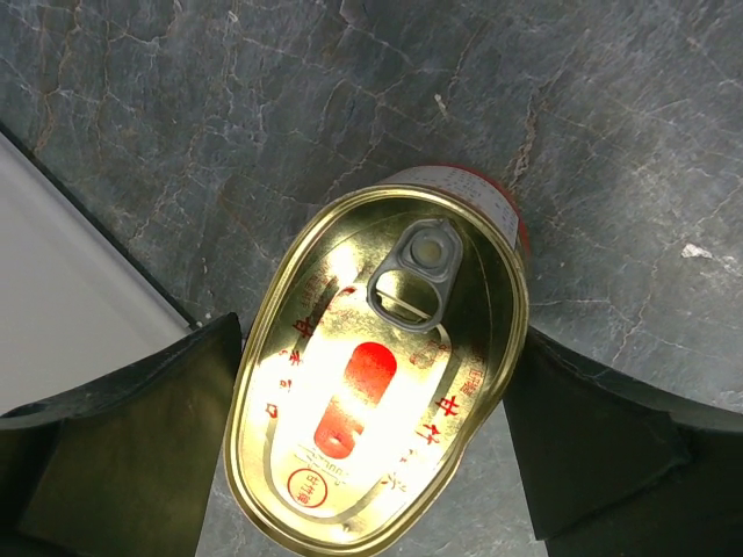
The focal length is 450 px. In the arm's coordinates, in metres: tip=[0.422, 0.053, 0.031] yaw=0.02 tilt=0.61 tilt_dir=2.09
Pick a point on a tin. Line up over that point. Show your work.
Tin: pixel (386, 342)
Spot straight below the gripper: (365, 331)
Error right in the image ≈ 0.013 m
Error up in the image ≈ 0.010 m (measured in the arm's xy plane; from this camera angle, the point appears below the landing spot)
Image right, in the arm's axes = (cos(yaw), sin(yaw)) = (cos(0.02), sin(0.02)) = (1.000, 0.020)
Image up, in the arm's axes = (-sin(yaw), cos(yaw)) = (-0.020, 1.000)
Move = error right · image right + error up · image up = 0.013 · (1.000, 0.020) + 0.010 · (-0.020, 1.000) = (0.013, 0.010) m
Goal = tip + move = (0.422, 0.053) + (0.013, 0.010) = (0.435, 0.063) m
Distance to move = √(0.013² + 0.010²) = 0.016 m
Lined up to begin with (within 0.02 m)? 0.016 < 0.02, so yes
